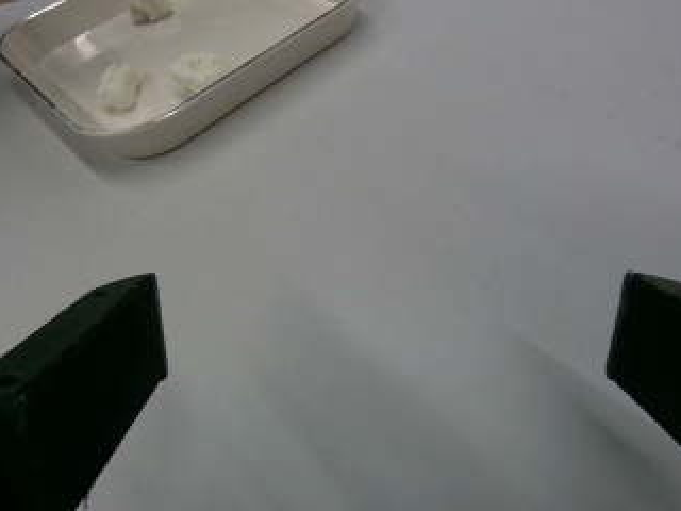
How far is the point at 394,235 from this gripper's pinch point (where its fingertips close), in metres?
0.036

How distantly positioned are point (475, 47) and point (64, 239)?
18.2 cm

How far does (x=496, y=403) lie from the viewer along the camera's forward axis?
11.0cm

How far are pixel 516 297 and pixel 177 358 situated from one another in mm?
95

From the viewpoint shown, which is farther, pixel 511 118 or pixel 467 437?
pixel 511 118

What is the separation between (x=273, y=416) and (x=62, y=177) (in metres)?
0.140

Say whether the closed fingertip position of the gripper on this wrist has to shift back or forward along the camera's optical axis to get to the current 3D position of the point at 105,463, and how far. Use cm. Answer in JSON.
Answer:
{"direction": "back", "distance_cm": 4.4}

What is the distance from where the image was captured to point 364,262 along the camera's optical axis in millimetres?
140

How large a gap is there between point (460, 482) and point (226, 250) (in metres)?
0.096

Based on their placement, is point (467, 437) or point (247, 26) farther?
point (247, 26)

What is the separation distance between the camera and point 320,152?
0.570ft

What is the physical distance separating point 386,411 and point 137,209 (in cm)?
11.7

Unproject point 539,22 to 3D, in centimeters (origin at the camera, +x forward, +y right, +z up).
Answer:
(20.4, 8.9, 10.4)

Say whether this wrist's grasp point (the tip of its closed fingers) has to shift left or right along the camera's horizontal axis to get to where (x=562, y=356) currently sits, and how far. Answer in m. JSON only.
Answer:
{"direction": "right", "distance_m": 0.046}

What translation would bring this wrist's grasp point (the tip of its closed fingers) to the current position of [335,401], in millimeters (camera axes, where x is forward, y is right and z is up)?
(3, -10, -30)

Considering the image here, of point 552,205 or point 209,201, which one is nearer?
point 552,205

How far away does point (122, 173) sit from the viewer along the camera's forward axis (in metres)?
0.184

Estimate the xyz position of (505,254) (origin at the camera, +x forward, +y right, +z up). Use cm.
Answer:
(13.5, 4.8, 0.0)

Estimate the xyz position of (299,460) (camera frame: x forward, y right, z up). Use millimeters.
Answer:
(108, -10, -48)

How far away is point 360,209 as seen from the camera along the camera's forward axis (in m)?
0.153

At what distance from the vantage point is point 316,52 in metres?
0.211

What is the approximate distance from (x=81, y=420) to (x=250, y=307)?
7.3cm

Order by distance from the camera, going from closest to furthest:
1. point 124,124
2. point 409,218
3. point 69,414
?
point 69,414 → point 409,218 → point 124,124

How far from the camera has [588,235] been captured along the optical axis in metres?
0.134

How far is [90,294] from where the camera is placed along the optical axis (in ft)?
0.257

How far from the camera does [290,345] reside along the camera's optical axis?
12.7cm

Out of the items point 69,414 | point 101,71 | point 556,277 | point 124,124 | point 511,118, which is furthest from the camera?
point 101,71
